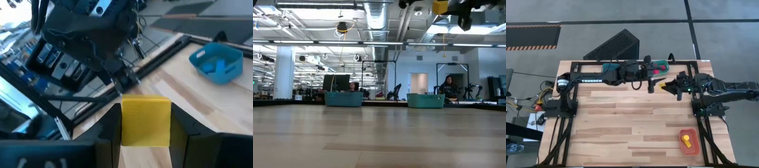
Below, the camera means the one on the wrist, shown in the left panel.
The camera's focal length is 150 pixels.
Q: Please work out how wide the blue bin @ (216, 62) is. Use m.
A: 0.175
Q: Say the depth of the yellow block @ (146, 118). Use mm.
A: 90
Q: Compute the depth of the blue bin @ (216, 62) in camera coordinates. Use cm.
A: 51.7
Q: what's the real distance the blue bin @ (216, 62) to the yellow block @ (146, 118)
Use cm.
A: 53.5
